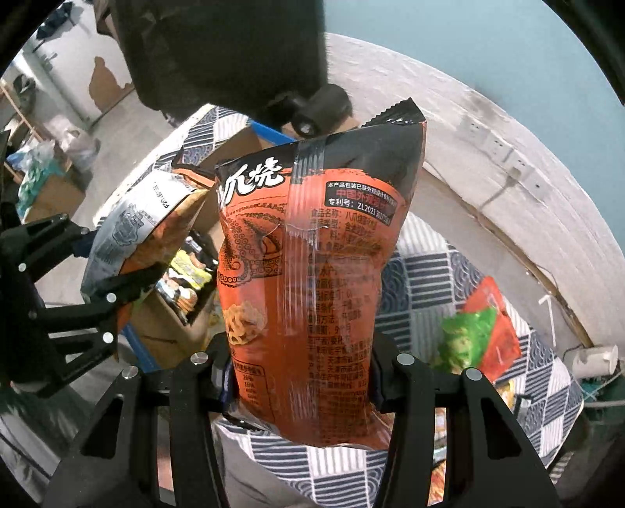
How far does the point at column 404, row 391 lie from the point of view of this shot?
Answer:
approximately 6.2 cm
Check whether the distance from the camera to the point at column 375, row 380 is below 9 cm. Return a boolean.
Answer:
true
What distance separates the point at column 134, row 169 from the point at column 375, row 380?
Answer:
approximately 59.4 cm
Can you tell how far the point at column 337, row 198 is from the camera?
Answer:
approximately 7.1 cm
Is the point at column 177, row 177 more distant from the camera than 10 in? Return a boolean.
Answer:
false
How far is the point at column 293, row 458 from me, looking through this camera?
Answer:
approximately 22.5 cm
